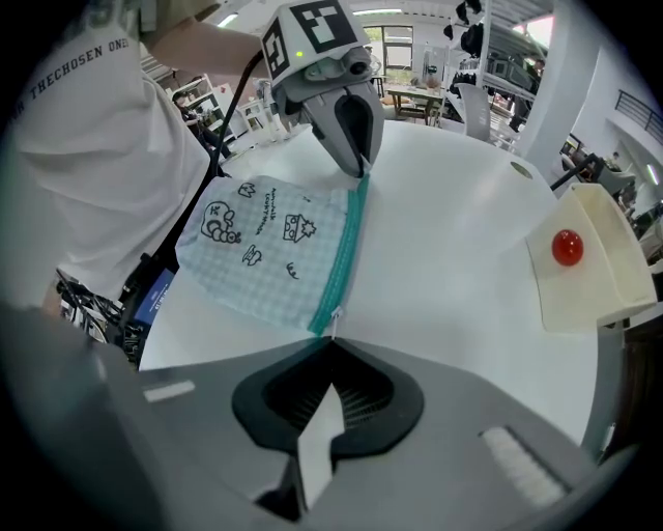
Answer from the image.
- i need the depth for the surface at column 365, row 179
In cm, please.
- The surface at column 365, row 179 sits about 16.8 cm away.
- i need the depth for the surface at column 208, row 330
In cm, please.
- The surface at column 208, row 330 sits about 12.5 cm away.
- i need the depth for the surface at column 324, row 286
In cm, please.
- The surface at column 324, row 286 sits about 11.9 cm away.
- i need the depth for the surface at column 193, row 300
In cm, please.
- The surface at column 193, row 300 sits about 14.5 cm away.
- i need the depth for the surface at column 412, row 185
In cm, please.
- The surface at column 412, row 185 sits about 17.4 cm away.
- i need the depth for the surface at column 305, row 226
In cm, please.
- The surface at column 305, row 226 sits about 13.3 cm away.
